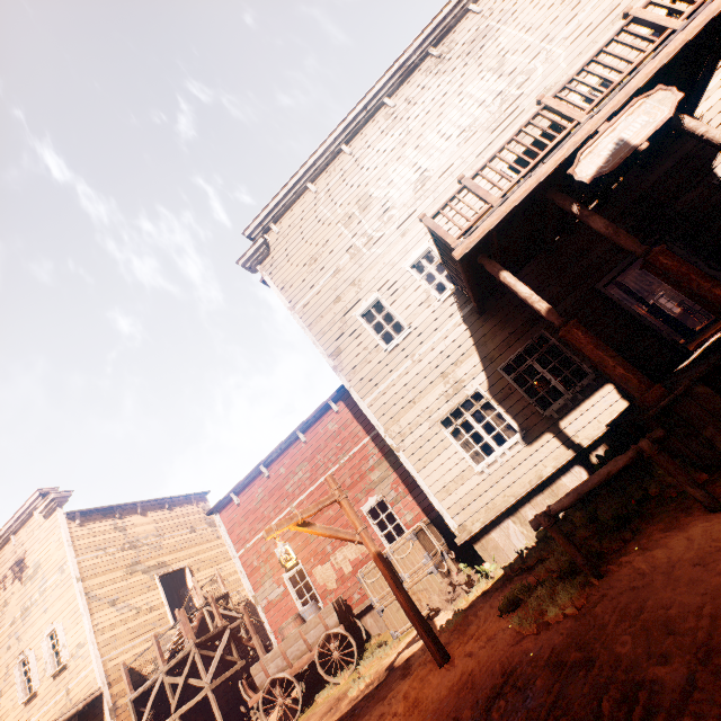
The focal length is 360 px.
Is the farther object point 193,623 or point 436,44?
point 193,623

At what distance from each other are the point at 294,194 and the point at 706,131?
10730mm

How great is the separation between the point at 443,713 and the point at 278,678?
7893mm

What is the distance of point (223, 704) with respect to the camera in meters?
15.4

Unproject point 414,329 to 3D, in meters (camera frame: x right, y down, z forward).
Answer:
(1.48, -0.85, 9.94)

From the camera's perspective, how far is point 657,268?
5.58 meters

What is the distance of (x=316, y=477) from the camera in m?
13.4

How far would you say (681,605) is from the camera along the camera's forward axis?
299 centimetres

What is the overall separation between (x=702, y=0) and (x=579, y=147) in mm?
2895

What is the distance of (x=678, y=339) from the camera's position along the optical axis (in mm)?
16016

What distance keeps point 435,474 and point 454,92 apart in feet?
37.0

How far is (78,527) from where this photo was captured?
1611cm

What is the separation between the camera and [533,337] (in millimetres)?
8625

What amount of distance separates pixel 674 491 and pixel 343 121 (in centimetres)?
1319

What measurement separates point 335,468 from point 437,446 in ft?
17.5

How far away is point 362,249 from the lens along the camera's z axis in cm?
1120

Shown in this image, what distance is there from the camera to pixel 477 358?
29.8 ft

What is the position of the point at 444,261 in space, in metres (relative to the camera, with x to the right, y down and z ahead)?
(1.96, -2.30, 8.43)

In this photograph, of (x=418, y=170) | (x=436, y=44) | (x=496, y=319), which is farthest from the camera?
(x=436, y=44)

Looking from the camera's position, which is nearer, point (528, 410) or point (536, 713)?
point (536, 713)

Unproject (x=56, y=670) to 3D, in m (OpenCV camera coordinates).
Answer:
(-11.65, 11.91, 13.84)

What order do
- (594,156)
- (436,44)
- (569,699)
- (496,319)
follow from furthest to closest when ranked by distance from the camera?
(436,44) > (496,319) > (594,156) > (569,699)

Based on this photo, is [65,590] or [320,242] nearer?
[320,242]
